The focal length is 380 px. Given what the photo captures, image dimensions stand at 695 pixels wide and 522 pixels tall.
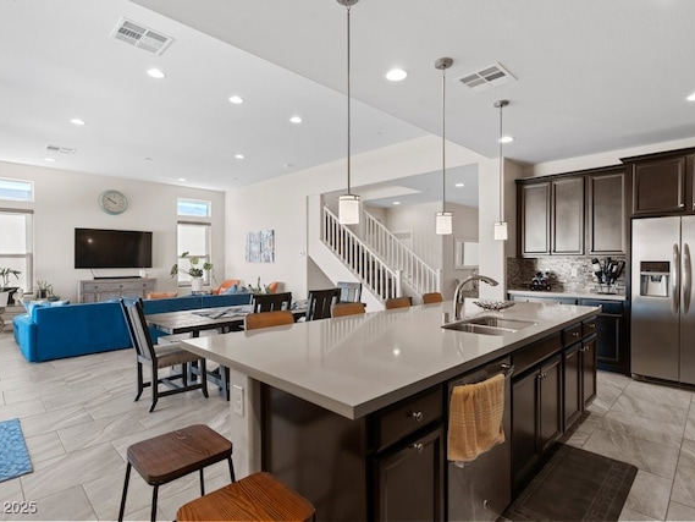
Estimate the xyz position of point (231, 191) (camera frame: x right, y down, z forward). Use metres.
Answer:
(-3.24, -1.95, 10.65)

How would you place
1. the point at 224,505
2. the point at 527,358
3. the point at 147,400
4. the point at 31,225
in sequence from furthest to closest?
the point at 31,225 > the point at 147,400 > the point at 527,358 > the point at 224,505

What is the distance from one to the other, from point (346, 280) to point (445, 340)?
5.45 m

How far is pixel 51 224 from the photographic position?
8.30m

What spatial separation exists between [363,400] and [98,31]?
381cm

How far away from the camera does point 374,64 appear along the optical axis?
270 cm

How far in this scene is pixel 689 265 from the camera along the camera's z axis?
3.76m

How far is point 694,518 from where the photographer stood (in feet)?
6.44

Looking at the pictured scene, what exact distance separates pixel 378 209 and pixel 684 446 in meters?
8.16

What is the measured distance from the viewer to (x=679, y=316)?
12.6 ft

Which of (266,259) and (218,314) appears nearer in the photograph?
(218,314)

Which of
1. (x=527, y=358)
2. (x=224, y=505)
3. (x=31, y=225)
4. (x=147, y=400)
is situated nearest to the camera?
(x=224, y=505)

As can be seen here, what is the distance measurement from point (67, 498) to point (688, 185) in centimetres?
582

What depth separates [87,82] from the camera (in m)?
4.15

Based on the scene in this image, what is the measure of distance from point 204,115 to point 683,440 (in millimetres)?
5973

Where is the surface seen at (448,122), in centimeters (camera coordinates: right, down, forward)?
(104, -141, 382)

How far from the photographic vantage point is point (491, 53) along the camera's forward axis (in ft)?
8.38

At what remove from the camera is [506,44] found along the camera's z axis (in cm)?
245

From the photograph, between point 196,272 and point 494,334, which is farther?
point 196,272

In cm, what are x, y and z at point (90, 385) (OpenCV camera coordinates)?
(-272, 133, 409)

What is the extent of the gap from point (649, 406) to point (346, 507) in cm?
357

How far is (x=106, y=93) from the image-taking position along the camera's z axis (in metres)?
4.42

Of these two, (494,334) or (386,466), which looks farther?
(494,334)
